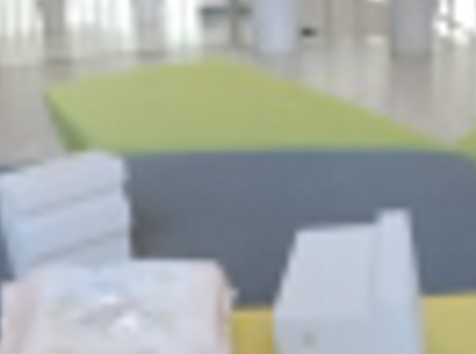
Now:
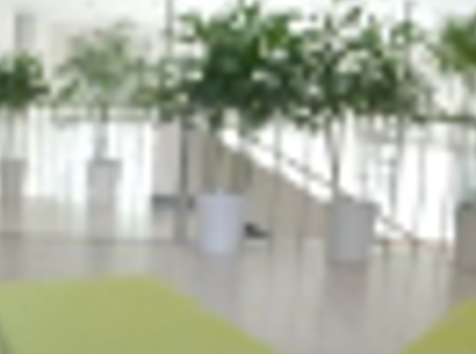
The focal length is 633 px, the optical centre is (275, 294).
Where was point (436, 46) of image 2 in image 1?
out of view
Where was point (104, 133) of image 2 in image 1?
out of view
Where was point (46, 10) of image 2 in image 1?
out of view
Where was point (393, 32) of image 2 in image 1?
out of view
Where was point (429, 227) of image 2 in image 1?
out of view
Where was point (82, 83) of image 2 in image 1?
out of view
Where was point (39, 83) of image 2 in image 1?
out of view
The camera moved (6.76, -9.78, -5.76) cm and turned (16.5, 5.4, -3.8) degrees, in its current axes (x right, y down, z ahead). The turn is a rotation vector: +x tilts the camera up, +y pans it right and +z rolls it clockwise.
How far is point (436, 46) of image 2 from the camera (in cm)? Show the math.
Match in image 1: out of view, so can't triangulate
Depth ≈ 391.2 cm
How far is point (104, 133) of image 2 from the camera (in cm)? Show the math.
Match in image 1: out of view, so can't triangulate
Depth ≈ 536.7 cm
